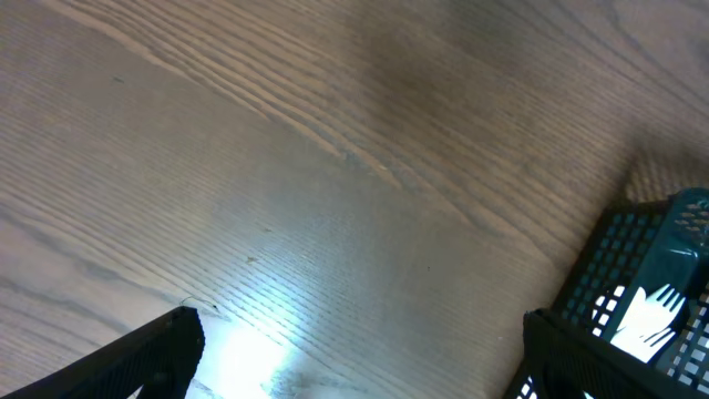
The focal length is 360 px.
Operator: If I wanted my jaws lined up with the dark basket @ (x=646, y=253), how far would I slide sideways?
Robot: right: 21.2 centimetres
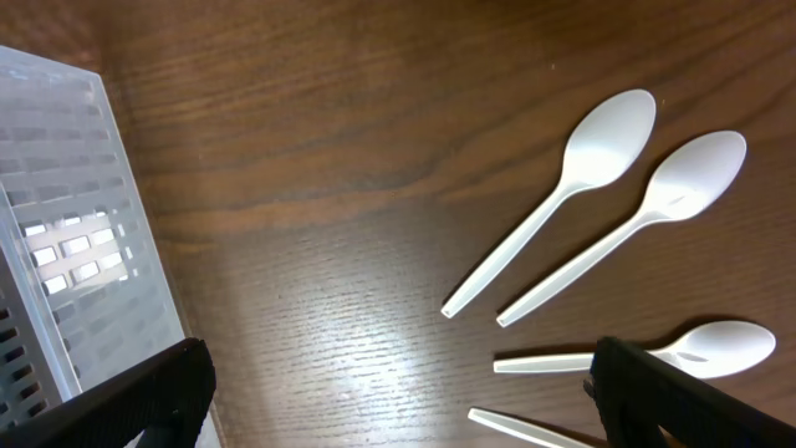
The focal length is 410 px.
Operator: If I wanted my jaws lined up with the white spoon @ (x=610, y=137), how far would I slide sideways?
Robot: right: 11.6 centimetres
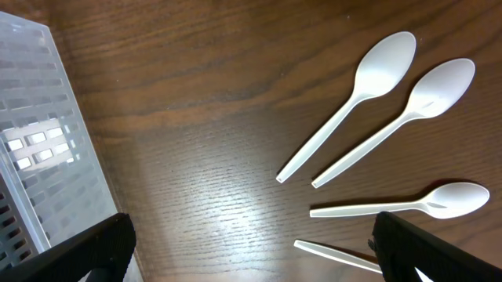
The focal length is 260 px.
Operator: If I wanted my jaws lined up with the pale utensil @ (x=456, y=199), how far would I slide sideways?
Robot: right: 19.5 centimetres
